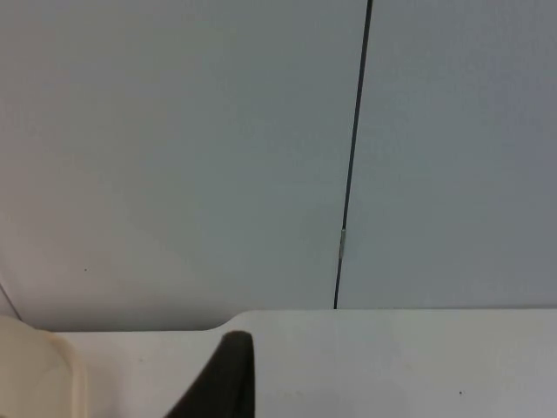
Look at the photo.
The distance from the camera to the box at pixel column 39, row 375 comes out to 15 inches.
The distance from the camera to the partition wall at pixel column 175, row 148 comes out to 19 inches.
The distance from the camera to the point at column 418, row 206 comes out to 21 inches.
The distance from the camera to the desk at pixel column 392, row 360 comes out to 24 inches.
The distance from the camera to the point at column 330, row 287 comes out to 25 inches.
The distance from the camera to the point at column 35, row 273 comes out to 24 inches.
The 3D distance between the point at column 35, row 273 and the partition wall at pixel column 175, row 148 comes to 10 inches.
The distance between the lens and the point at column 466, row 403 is 23 inches.
